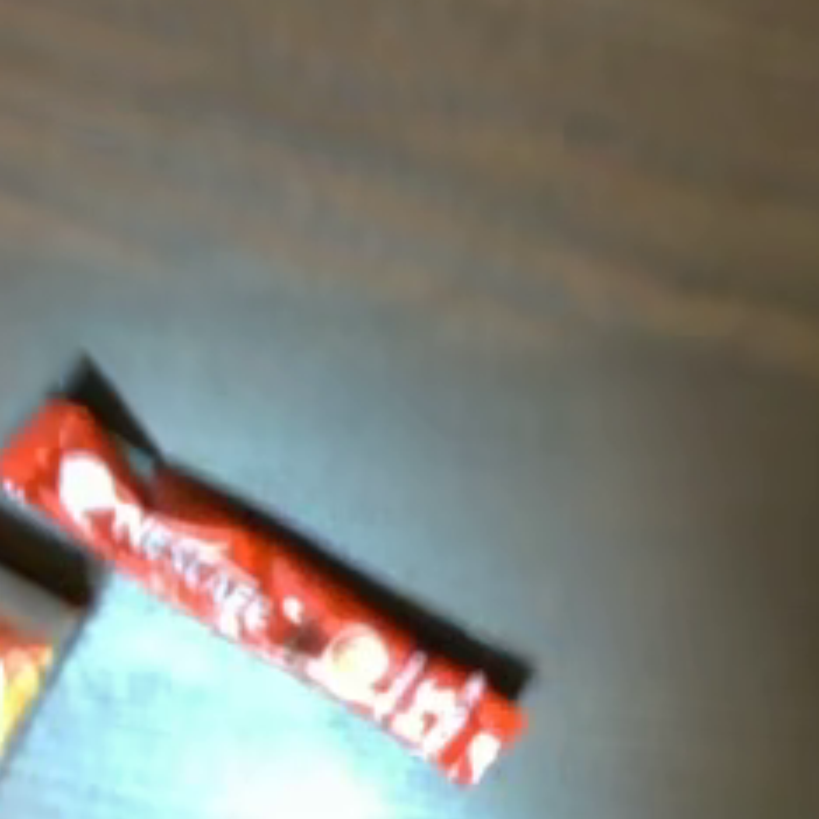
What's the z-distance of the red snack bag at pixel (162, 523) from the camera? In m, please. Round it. It's roughly 0.30 m from the lens.
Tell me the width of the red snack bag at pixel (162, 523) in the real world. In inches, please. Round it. Something like 1 in.
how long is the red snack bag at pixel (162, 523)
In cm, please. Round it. 16 cm end to end.
